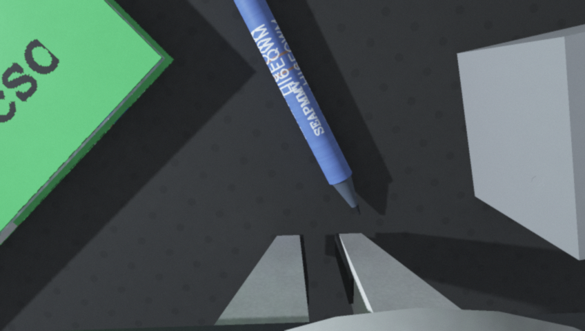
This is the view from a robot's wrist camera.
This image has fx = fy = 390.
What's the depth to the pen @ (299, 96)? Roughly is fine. About 5 inches
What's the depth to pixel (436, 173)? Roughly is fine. About 5 inches
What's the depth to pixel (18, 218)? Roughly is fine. About 5 inches
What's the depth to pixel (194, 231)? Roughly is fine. About 5 inches
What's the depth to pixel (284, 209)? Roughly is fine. About 5 inches
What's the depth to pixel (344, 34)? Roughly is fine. About 5 inches
